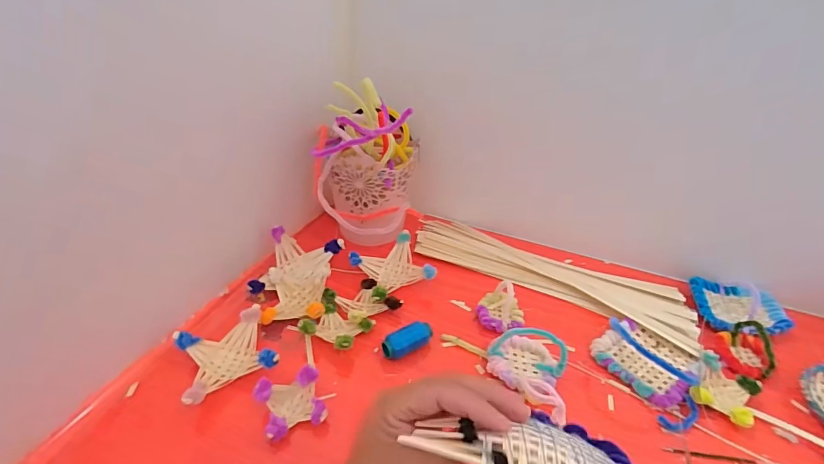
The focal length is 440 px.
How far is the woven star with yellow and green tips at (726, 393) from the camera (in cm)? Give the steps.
Edge pixels: (690, 388), (754, 424)
Physical size ≈ 7.1 cm
Size in pixels = √((754 - 690)² + (424 - 388)²) = 73 px
Distance from the camera = focal length · physical size / size in pixels = 440 · 7.1 / 73 = 42.8 cm
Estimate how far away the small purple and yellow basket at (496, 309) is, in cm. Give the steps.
Edge pixels: (503, 280), (520, 327)
Physical size ≈ 5.7 cm
Size in pixels = √((520 - 503)² + (327 - 280)²) = 50 px
Distance from the camera = focal length · physical size / size in pixels = 440 · 5.7 / 50 = 50.2 cm
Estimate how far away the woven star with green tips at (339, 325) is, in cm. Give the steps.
Edge pixels: (323, 292), (372, 329)
Physical size ≈ 6.7 cm
Size in pixels = √((372 - 323)² + (329 - 292)²) = 61 px
Distance from the camera = focal length · physical size / size in pixels = 440 · 6.7 / 61 = 48.3 cm
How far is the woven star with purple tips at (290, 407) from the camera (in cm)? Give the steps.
Edge pixels: (254, 394), (318, 375)
Physical size ≈ 6.2 cm
Size in pixels = √((318 - 254)² + (394 - 375)²) = 67 px
Distance from the camera = focal length · physical size / size in pixels = 440 · 6.2 / 67 = 40.7 cm
